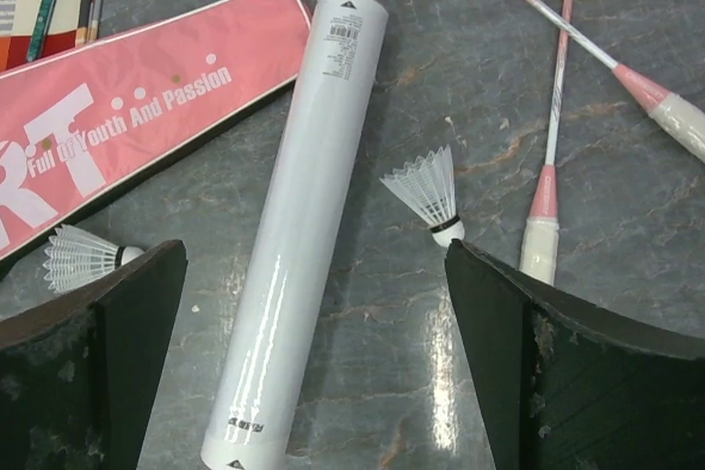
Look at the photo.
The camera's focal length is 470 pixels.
Say how far the tool tip is from the white tube at <277, 315>. (in m) Tell me briefly.
=> 0.225 m away.
gap between jaw tips and the white shuttlecock at <422, 184>, in m? Tell me briefly.
=> 0.250 m, roughly.
